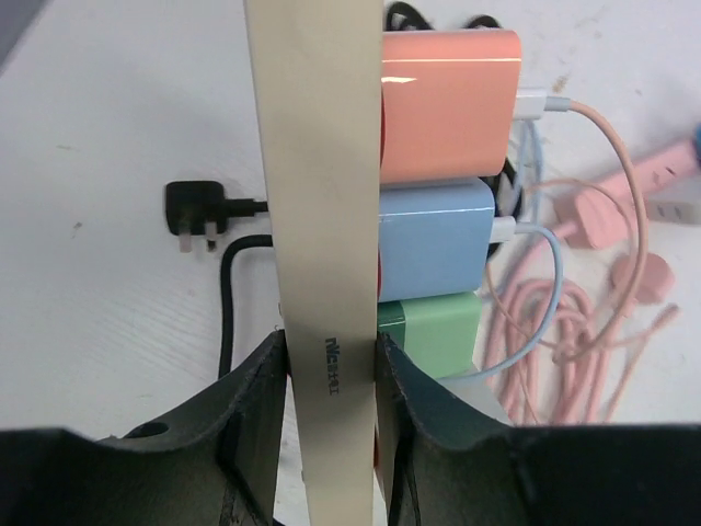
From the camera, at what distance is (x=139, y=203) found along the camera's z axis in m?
0.267

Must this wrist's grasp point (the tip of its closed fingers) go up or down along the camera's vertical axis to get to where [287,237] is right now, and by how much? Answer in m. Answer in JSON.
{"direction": "up", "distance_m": 0.032}

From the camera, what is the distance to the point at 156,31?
0.874 ft

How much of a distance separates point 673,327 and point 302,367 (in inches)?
13.40

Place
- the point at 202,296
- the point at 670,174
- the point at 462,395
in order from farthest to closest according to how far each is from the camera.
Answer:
the point at 670,174, the point at 202,296, the point at 462,395

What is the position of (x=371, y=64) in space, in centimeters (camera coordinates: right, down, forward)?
(0.3, -4.5, 9.5)

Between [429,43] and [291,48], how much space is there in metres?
0.045

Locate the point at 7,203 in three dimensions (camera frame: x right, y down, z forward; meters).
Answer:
(-0.211, -0.038, 0.254)

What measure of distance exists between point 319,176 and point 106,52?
0.240m

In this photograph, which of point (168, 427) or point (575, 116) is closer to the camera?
point (168, 427)

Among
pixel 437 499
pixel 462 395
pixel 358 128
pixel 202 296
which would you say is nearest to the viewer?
pixel 437 499

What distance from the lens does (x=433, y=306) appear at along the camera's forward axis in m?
0.162

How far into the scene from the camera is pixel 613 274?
0.324 metres

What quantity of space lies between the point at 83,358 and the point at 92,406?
30 mm

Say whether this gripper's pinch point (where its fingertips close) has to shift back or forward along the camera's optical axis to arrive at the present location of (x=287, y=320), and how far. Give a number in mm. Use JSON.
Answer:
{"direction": "back", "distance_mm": 22}

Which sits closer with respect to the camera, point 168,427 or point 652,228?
point 168,427

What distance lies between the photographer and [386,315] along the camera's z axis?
0.521 ft

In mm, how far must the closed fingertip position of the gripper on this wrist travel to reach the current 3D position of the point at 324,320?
22

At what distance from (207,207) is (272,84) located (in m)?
0.173

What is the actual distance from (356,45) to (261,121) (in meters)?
0.027

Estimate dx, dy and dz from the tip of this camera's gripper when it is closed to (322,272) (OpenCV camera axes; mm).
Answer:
(-2, -23, -28)

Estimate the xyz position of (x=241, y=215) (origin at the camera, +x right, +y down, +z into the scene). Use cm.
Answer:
(-7.4, -3.3, 27.4)

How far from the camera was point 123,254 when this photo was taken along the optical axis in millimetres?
266

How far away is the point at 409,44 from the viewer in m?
0.115

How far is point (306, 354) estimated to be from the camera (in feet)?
0.438

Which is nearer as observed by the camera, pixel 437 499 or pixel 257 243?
pixel 437 499

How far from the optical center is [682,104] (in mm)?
337
